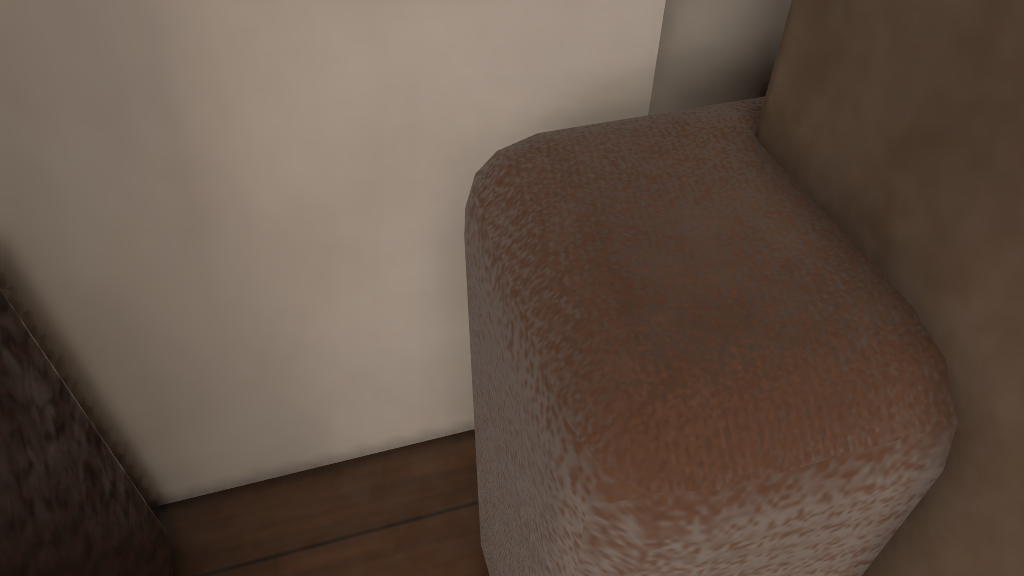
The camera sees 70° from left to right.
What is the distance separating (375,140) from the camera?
85.4 centimetres

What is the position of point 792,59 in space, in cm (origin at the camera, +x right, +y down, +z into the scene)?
(21.3, -17.3, 56.0)

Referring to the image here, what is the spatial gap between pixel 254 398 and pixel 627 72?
2.303 ft

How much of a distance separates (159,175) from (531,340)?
0.515m

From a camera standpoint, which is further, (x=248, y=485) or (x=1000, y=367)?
(x=248, y=485)

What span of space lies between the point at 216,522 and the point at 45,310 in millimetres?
468

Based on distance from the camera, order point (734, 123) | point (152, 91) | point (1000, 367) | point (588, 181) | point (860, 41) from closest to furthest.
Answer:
point (1000, 367) < point (860, 41) < point (588, 181) < point (734, 123) < point (152, 91)

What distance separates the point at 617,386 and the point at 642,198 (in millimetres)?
178

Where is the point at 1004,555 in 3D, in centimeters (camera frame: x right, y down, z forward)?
(30.4, 16.5, 45.6)

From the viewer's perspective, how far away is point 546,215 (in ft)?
1.862

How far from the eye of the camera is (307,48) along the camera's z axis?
75.7 cm

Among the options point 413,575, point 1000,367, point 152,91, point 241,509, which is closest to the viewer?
point 1000,367

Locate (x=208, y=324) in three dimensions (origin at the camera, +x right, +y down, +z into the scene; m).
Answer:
(-0.400, 0.048, 0.971)

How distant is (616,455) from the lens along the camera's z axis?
445 millimetres

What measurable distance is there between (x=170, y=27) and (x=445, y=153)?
1.055ft

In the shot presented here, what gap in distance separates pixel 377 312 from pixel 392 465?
1.125 feet

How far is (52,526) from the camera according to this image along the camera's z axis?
2.495ft

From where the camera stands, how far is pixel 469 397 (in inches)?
48.95

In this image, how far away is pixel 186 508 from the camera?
1200 millimetres

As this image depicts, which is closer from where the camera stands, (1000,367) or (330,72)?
(1000,367)

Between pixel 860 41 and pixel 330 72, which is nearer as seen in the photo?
pixel 860 41

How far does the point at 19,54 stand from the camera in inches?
26.91

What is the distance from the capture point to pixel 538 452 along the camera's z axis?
0.526m
